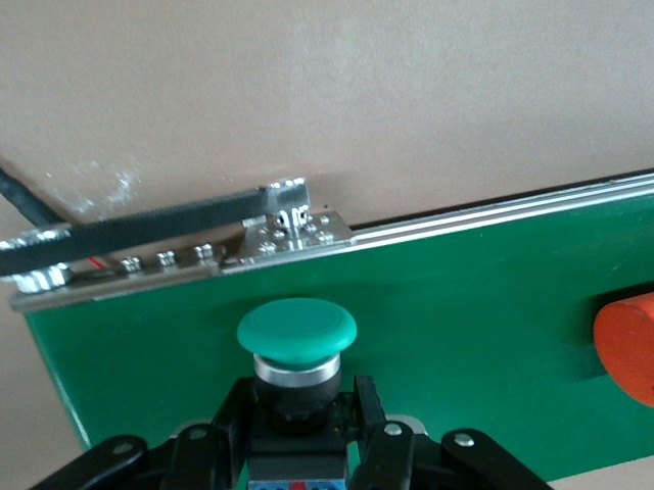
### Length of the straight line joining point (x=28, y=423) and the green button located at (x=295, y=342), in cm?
Close to 21.8 centimetres.

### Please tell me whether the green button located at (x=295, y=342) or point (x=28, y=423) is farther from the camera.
That's point (x=28, y=423).

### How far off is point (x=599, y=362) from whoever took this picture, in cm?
About 19.0 centimetres from the camera.

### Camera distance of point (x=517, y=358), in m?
Depth: 0.182 metres.

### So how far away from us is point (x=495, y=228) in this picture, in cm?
Roughly 16.3 centimetres.

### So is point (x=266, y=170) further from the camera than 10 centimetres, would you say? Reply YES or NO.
YES

